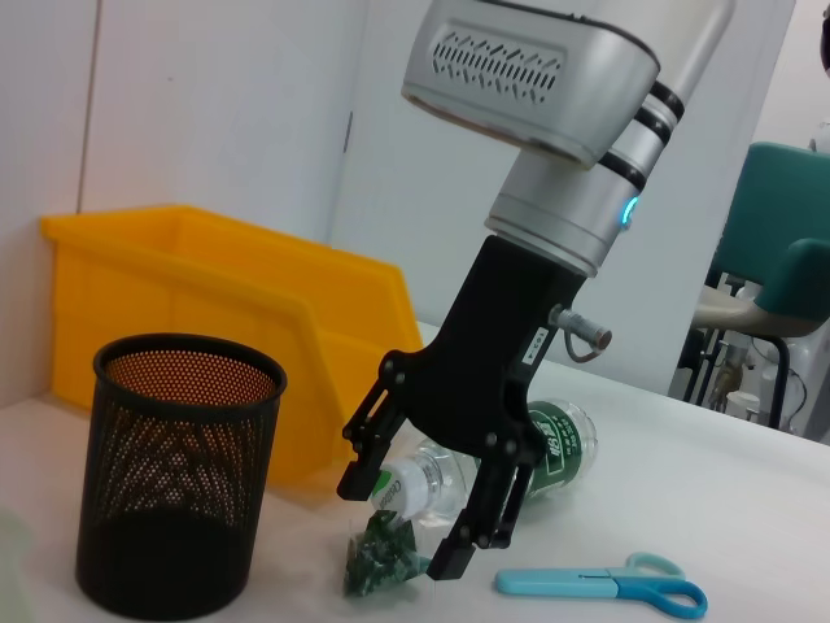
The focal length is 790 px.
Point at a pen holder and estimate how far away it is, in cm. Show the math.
Location: (175, 474)
Edges: (86, 469), (264, 486)
Apparent size = sqrt((264 - 86)^2 + (486 - 469)^2) = 179 px
True size: about 7.5 cm
Distance = focal length * true size / apparent size = 790 * 7.5 / 179 = 33.1 cm
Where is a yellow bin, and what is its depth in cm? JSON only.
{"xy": [219, 313], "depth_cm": 44.8}
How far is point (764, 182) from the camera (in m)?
1.67
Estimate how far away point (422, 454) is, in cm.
44.8
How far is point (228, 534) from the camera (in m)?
0.35
